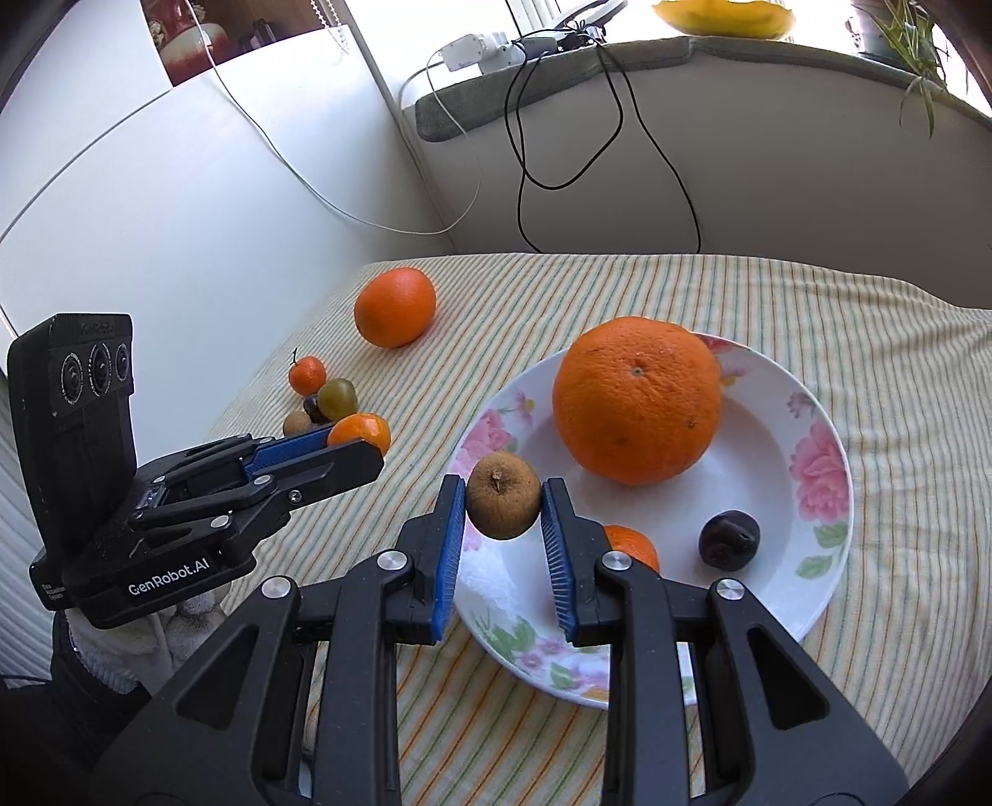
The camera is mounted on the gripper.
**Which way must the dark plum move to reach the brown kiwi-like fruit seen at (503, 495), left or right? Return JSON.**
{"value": "left"}

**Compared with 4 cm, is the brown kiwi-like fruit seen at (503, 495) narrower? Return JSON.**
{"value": true}

